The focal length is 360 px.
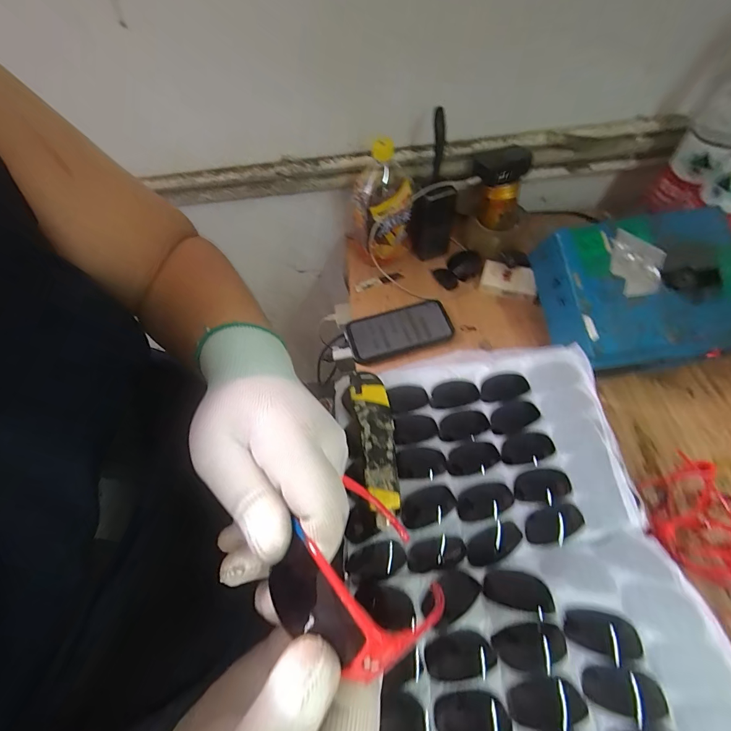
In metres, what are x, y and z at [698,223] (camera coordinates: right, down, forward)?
(0.441, -0.188, 0.476)

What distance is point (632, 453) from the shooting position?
18.70 inches

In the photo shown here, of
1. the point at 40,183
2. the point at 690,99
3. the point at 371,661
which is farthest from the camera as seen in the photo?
the point at 690,99

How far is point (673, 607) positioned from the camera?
286 mm

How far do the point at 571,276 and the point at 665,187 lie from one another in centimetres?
33.5

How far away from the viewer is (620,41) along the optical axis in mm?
433

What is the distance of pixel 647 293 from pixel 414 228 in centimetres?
34.2

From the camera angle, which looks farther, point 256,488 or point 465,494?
point 465,494

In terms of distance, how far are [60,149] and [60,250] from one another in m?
0.059

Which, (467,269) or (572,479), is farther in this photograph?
(467,269)

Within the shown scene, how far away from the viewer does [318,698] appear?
131 mm

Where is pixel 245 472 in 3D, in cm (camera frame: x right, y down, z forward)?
(-5.6, 5.0, 16.8)

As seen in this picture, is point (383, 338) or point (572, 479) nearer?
point (572, 479)

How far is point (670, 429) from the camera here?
489 millimetres

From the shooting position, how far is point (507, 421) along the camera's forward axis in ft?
1.266

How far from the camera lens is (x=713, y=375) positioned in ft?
1.655

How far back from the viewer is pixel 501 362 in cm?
42.3

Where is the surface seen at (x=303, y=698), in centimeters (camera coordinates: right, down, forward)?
(-2.2, 12.0, 12.9)

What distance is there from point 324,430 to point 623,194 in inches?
33.28

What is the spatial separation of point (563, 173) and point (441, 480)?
0.608 metres

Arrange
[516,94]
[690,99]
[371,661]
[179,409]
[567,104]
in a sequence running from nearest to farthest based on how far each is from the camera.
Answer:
[371,661]
[179,409]
[516,94]
[567,104]
[690,99]

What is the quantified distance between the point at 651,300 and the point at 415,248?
356 millimetres

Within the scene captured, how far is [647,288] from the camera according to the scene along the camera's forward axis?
0.467 metres
